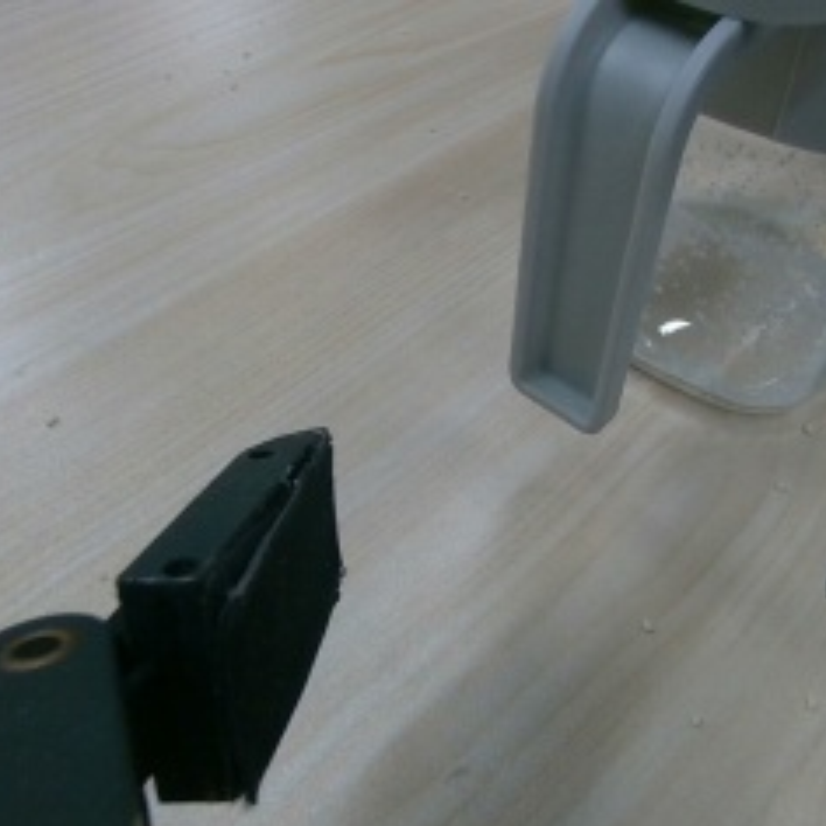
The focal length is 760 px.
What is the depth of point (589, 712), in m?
0.135
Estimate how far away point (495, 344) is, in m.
0.190
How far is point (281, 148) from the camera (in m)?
0.238
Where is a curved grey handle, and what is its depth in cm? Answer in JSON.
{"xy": [635, 61], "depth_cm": 10.5}
